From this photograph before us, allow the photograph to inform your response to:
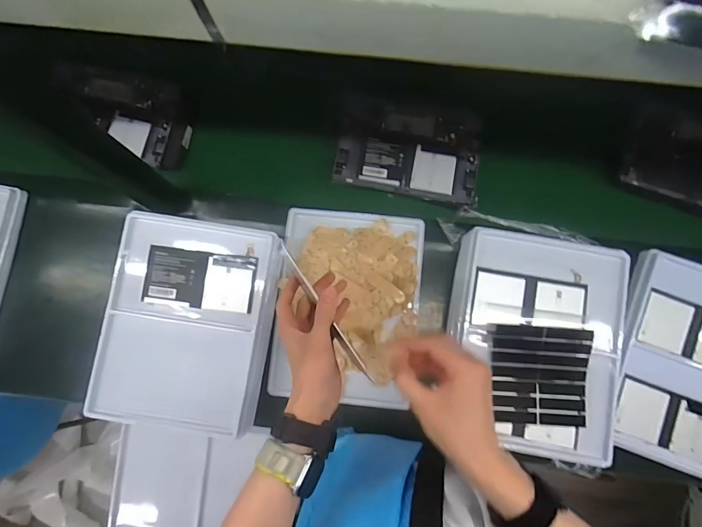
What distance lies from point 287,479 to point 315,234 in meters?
0.41

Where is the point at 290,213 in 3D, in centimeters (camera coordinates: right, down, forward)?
(-10.9, -9.0, 69.4)

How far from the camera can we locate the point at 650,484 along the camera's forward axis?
94.0cm

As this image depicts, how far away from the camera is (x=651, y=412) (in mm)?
631

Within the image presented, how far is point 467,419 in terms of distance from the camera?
353mm

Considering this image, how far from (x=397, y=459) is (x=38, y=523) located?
1.49 m

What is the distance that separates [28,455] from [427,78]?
1280mm

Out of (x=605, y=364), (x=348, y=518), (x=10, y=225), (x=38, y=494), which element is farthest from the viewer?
(x=38, y=494)

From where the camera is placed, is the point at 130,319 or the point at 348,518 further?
the point at 130,319

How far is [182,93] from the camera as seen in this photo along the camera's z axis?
2.342 feet

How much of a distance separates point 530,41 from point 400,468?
46.5cm

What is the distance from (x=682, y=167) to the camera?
744 millimetres

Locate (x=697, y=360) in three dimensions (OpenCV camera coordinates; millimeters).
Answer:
(581, 162, 646)

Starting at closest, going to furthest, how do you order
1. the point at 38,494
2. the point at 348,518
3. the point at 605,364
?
the point at 348,518 → the point at 605,364 → the point at 38,494

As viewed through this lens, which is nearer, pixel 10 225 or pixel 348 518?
pixel 348 518

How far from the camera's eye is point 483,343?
0.61 m

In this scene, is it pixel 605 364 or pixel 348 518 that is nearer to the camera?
pixel 348 518

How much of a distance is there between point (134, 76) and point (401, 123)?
19.57 inches

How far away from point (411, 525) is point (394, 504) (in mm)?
39

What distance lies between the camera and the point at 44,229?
70.8 cm

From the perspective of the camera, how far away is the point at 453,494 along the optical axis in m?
0.42

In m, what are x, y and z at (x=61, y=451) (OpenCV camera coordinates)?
(-0.966, 0.627, 1.290)

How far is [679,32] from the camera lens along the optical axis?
24.5 cm
